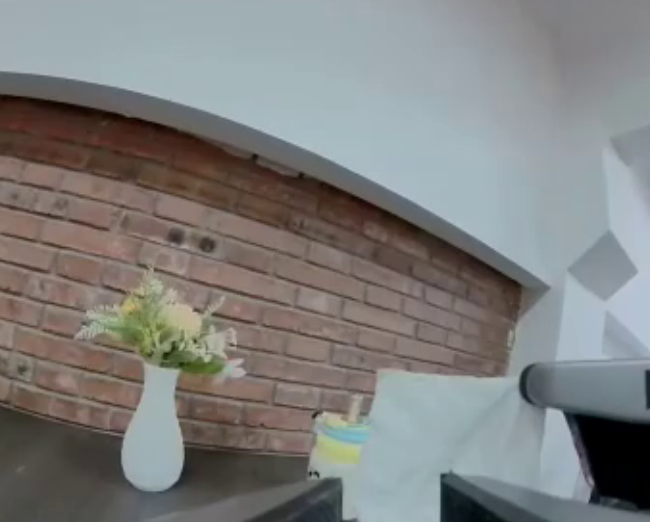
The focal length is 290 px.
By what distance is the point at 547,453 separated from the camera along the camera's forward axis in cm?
65.8

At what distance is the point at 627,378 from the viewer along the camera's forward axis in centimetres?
7.7

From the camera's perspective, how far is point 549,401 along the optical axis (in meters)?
0.103

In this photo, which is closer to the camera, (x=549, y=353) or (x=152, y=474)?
(x=152, y=474)

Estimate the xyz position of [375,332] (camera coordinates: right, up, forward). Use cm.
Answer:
(13.6, -19.1, 76.3)

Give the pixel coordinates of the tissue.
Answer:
[416,453]

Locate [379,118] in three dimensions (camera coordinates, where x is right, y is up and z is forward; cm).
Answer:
(12.5, 36.6, 72.9)

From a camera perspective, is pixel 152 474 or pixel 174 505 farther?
pixel 152 474

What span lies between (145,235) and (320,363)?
499 millimetres

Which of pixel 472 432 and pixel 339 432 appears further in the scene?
pixel 339 432

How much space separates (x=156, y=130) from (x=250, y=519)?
823 mm

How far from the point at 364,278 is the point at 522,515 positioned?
736mm

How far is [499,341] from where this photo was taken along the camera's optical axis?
92.2cm

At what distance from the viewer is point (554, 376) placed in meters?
0.105

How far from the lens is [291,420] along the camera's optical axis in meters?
0.640

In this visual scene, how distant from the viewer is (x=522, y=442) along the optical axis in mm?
106

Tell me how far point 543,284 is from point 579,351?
317 millimetres

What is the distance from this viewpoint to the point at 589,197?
83.8cm
